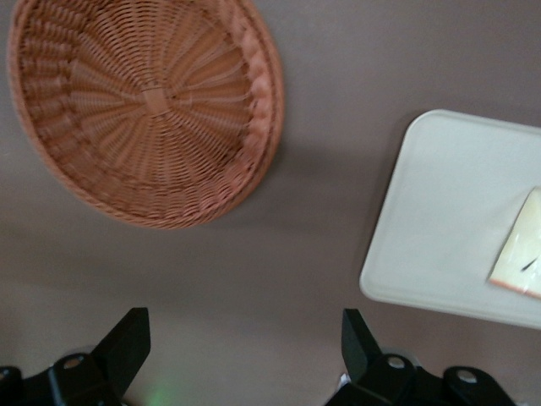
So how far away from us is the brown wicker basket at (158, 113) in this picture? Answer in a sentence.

The brown wicker basket at (158, 113) lies at roughly 392 mm from the camera.

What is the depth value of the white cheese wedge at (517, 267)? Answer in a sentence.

The white cheese wedge at (517, 267) is at a depth of 447 mm.

